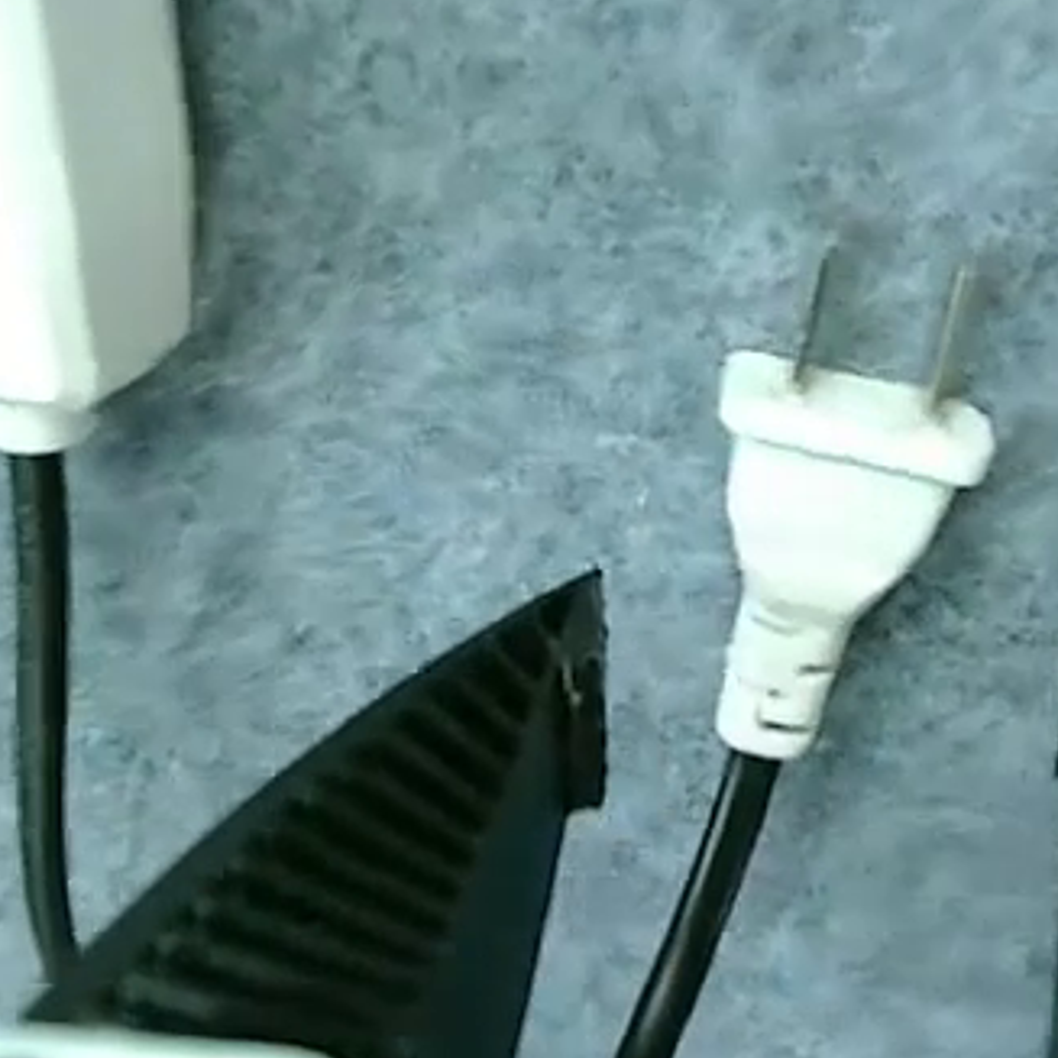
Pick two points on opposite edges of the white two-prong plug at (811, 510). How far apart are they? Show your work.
Real span ≈ 2.0 cm
Edge pixels: (728, 510), (941, 512)
Span in pixels = √((941 - 728)² + (512 - 510)²) = 213 px
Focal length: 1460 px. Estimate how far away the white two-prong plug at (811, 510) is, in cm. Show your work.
Distance = focal length · real span / span in pixels = 1460 · 2.0 / 213 = 13.7 cm
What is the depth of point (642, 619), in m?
0.158
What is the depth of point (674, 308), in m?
0.143
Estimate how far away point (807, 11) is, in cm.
13.1
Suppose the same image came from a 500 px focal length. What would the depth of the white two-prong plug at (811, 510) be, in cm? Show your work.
Distance = focal length · real span / span in pixels = 500 · 2.0 / 213 = 4.7 cm
